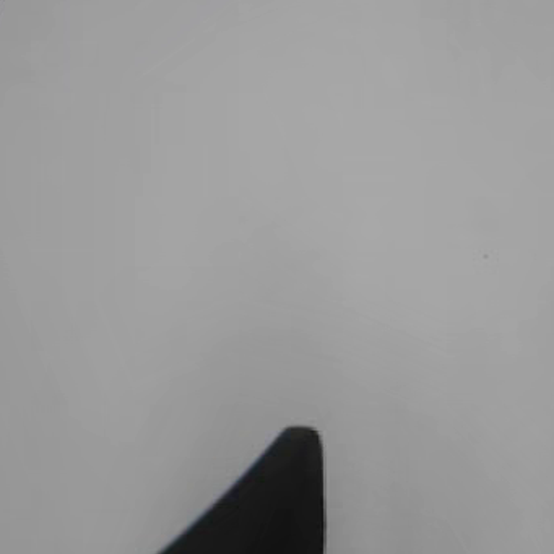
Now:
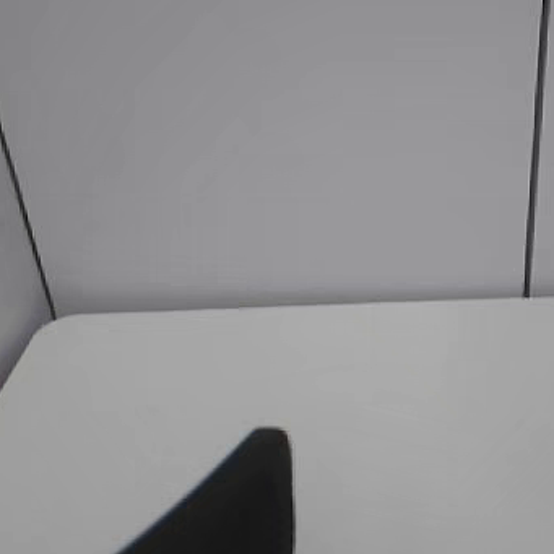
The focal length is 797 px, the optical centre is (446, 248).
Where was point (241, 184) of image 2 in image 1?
out of view
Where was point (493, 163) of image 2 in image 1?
out of view
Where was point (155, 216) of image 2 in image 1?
out of view
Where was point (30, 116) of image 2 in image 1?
out of view
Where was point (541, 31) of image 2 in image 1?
out of view
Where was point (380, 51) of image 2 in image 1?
out of view
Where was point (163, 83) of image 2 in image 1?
out of view
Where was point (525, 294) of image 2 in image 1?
out of view
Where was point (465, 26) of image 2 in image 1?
out of view
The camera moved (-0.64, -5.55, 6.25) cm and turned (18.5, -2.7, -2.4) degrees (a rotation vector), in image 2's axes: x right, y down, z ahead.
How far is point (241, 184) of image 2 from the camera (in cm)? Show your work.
Match in image 1: out of view, so can't triangulate
Depth ≈ 56.6 cm
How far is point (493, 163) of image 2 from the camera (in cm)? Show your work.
Match in image 1: out of view, so can't triangulate
Depth ≈ 57.2 cm
